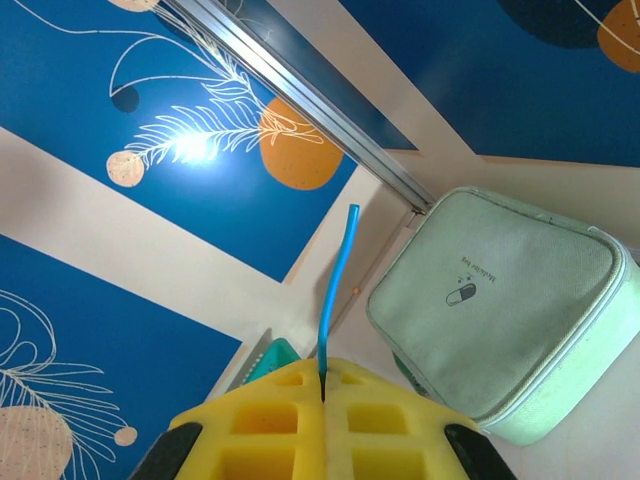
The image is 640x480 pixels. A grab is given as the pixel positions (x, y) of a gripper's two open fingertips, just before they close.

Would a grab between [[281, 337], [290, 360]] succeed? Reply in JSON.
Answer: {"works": false, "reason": "finger_hits_object"}

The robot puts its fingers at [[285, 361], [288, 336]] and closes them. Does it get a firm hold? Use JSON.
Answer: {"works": true}

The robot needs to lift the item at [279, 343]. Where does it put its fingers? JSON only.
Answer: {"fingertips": [[276, 367], [284, 333]]}

